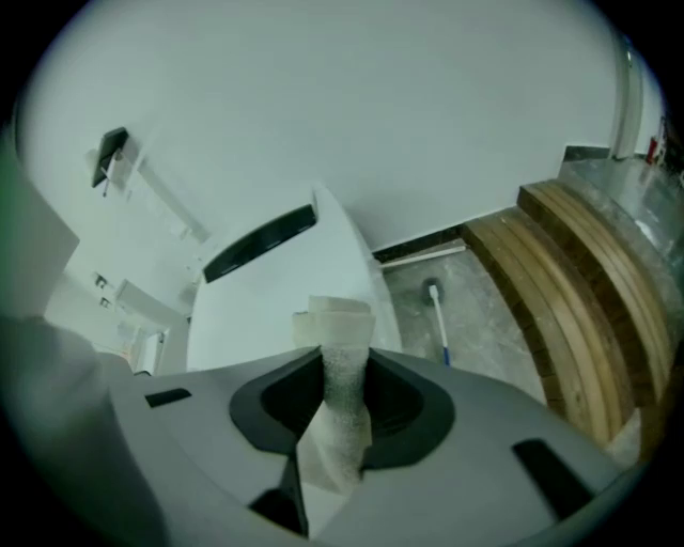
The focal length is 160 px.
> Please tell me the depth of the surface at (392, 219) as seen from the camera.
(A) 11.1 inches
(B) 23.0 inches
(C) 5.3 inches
B
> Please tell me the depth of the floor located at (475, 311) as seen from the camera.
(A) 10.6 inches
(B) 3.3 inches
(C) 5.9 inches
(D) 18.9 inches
D
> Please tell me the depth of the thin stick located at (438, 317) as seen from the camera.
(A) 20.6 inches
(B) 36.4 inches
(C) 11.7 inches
A
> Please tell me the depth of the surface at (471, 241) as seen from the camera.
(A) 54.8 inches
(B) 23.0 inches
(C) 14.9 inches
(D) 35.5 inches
B
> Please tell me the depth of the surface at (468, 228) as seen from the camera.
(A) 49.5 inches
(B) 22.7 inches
B
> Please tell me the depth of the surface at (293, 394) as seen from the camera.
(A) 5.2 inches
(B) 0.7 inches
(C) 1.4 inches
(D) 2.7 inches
D
